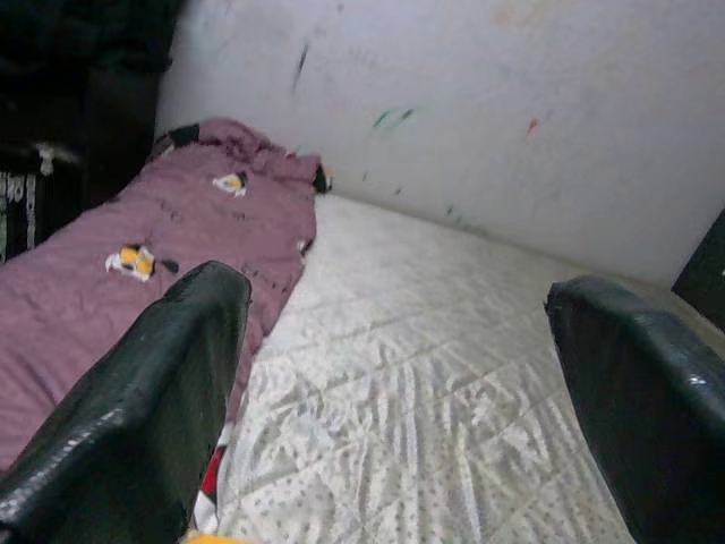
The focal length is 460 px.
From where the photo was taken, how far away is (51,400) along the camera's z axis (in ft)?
1.61

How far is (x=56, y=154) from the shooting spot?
1.09 meters

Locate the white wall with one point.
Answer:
[453,102]

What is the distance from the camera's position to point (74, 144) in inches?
42.69

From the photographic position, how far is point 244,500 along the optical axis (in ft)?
1.59

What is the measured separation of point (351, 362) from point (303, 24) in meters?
1.01

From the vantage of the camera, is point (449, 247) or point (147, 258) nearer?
point (147, 258)

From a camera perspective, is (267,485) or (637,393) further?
(267,485)

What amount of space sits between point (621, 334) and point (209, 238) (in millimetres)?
913

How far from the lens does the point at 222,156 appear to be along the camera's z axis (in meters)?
1.28

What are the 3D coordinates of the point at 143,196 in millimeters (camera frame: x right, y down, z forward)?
(-470, -151, 984)

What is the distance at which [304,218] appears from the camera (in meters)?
1.14

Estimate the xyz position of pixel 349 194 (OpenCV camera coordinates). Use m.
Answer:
(-0.043, -0.235, 1.492)

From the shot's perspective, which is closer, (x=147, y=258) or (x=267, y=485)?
(x=267, y=485)

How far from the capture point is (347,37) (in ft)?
4.28

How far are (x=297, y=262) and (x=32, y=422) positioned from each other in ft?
1.80

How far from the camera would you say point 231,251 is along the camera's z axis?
2.953 feet

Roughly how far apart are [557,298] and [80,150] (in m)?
1.25
